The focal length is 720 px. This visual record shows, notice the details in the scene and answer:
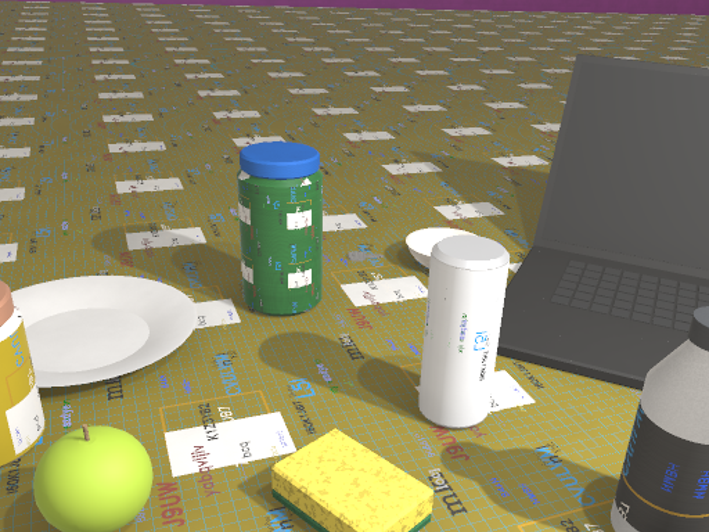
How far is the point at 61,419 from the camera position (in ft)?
1.700

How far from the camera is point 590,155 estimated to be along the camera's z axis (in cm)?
79.5

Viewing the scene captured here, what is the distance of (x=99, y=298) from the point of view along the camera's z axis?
670mm

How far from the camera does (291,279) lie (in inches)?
25.37

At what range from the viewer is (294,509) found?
433 mm

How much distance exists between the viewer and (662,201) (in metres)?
0.763

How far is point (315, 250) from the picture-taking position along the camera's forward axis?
0.650 m

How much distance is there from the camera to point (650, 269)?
0.758m
